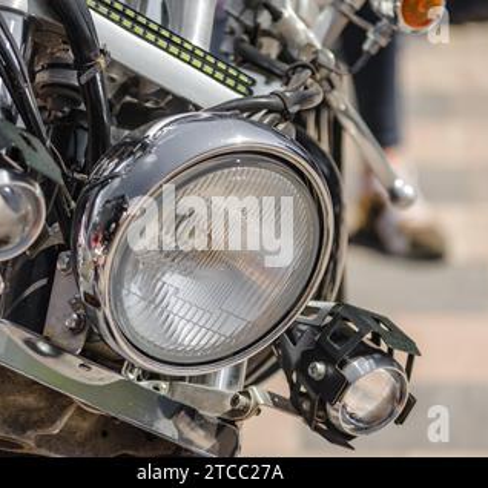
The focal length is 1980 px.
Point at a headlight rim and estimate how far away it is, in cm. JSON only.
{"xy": [129, 215], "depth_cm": 140.2}
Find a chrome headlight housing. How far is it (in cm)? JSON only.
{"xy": [197, 252], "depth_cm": 146.6}
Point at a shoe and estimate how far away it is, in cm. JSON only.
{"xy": [399, 227], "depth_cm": 331.1}
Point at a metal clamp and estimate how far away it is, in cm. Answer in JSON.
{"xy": [62, 372], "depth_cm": 149.2}
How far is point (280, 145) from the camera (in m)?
1.457
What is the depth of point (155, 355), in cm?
146.0
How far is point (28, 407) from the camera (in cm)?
158.1
